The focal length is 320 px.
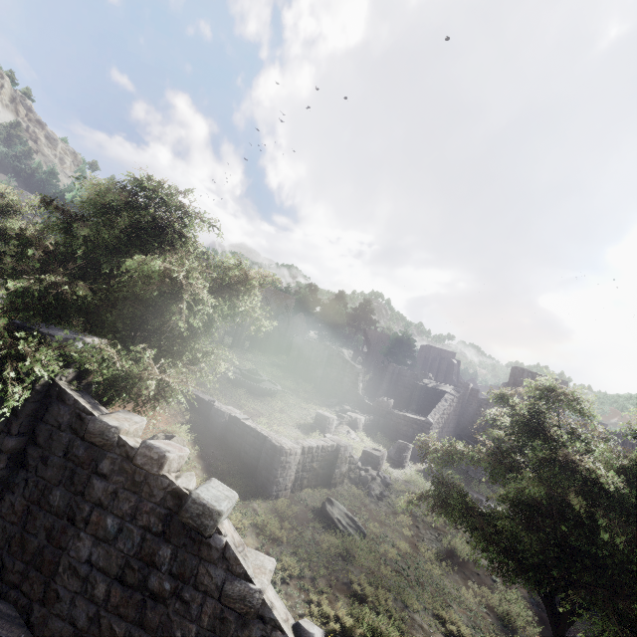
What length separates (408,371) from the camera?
141ft

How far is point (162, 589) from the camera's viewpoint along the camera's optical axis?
18.0ft

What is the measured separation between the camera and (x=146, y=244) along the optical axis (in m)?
8.95

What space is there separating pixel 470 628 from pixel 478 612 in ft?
5.35

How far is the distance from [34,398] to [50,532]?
8.28 ft

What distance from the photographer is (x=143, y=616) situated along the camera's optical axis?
546 cm

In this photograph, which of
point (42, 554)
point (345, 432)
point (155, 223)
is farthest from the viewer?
point (345, 432)

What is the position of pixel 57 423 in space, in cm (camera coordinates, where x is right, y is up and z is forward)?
(-519, -209, 632)

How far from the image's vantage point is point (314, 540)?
13.2 meters

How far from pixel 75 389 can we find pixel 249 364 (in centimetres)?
2992

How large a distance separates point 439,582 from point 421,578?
851 mm

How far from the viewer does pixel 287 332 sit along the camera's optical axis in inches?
1970

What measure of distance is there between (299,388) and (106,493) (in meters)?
30.9

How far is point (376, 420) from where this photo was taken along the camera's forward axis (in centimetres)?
3272

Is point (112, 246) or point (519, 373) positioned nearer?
point (112, 246)

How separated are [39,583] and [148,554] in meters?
2.23

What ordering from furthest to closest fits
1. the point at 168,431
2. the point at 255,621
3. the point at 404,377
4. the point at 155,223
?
the point at 404,377
the point at 168,431
the point at 155,223
the point at 255,621

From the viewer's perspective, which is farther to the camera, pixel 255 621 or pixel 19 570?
pixel 19 570

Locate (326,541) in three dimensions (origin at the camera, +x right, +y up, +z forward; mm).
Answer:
(357, -9427, 13438)

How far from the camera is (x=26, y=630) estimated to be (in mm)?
5691

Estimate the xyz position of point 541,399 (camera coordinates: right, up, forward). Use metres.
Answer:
(6.72, -2.44, 9.58)

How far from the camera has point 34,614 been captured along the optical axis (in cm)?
574

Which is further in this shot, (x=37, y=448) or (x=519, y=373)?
(x=519, y=373)
